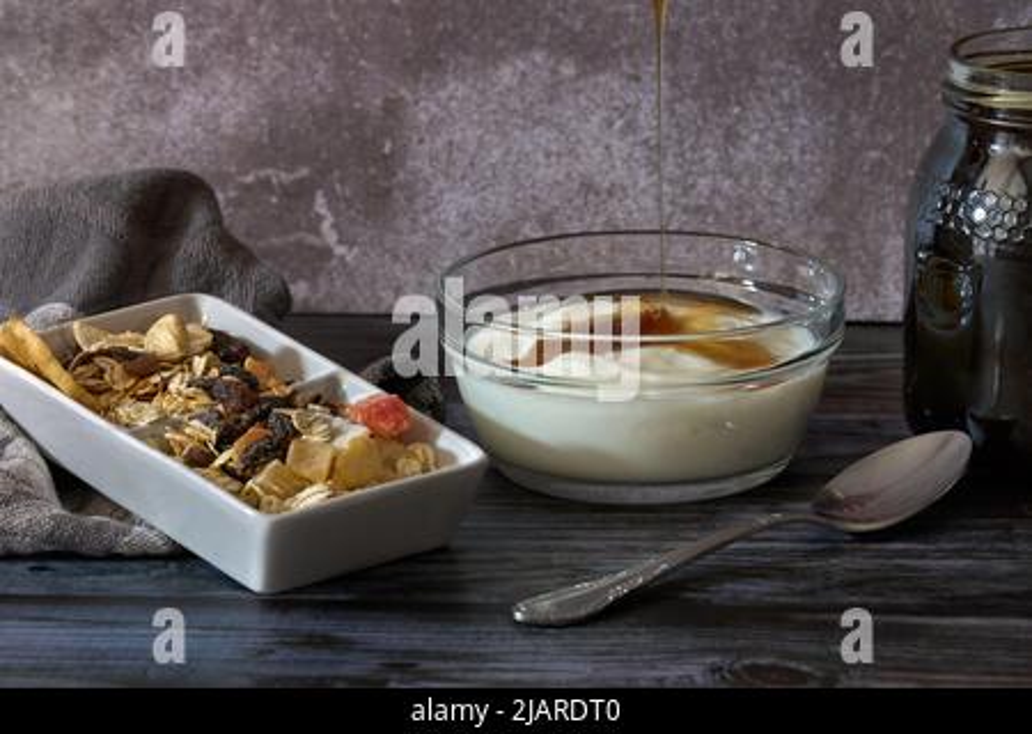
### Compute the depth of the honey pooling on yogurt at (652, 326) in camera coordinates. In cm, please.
100.0 cm

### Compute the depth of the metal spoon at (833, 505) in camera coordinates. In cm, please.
95.1 cm

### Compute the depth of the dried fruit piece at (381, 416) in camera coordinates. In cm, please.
95.3 cm

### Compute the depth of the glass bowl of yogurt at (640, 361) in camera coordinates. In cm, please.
96.1 cm

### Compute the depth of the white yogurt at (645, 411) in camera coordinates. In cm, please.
94.9 cm

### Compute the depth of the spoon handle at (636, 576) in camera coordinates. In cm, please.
90.5 cm

